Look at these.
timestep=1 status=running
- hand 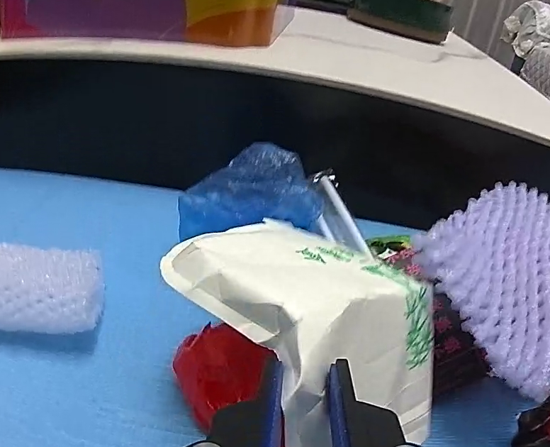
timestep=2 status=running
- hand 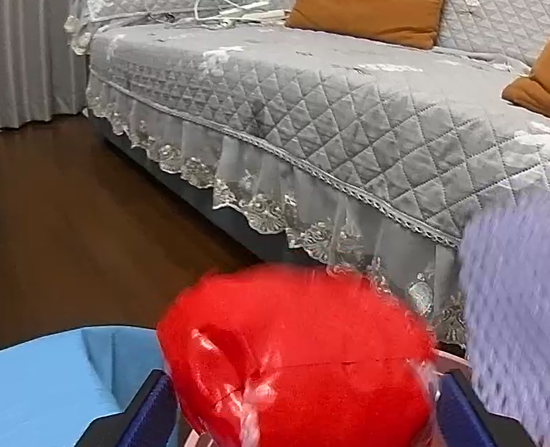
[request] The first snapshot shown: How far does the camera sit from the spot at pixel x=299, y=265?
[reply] Roughly 0.147 metres from the viewpoint.
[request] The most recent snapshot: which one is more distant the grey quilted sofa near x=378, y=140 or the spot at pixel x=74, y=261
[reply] The spot at pixel x=74, y=261 is the more distant one.
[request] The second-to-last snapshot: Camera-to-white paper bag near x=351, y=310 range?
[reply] It's about 0.129 metres away.
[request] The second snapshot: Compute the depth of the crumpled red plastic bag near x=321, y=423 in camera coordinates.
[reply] Depth: 0.093 metres.
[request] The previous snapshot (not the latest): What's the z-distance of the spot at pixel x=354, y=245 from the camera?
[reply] It's 0.244 metres away.
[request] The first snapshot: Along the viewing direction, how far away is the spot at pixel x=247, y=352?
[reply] The camera is 0.167 metres from the spot at pixel x=247, y=352.
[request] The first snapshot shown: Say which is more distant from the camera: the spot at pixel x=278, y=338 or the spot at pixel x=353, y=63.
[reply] The spot at pixel x=353, y=63 is the more distant one.
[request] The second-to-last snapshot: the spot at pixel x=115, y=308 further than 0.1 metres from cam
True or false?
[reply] True.
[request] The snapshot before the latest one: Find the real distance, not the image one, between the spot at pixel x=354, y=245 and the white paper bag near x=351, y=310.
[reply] It comes to 0.118 metres.
